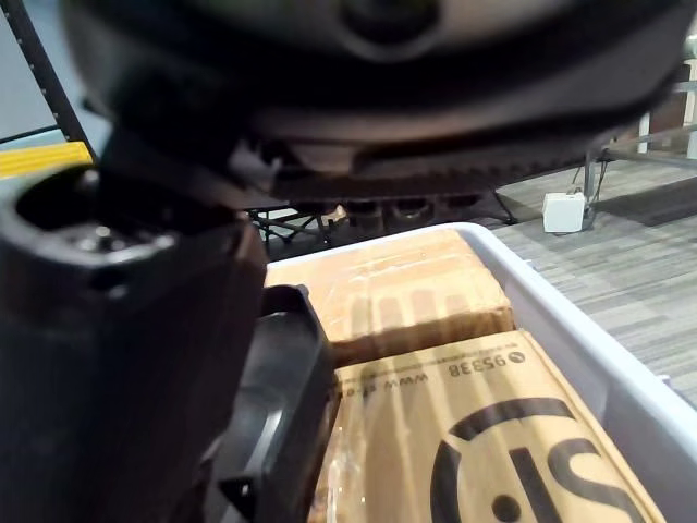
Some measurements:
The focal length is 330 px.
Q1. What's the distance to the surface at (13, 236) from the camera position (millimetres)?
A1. 42 mm

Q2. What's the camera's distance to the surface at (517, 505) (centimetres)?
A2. 11.8 cm

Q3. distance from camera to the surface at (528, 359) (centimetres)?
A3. 18.3 cm

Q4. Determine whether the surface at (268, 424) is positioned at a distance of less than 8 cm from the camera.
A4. No

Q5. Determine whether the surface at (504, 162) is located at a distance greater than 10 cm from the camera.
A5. No

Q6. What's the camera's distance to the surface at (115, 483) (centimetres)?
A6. 4.8 cm

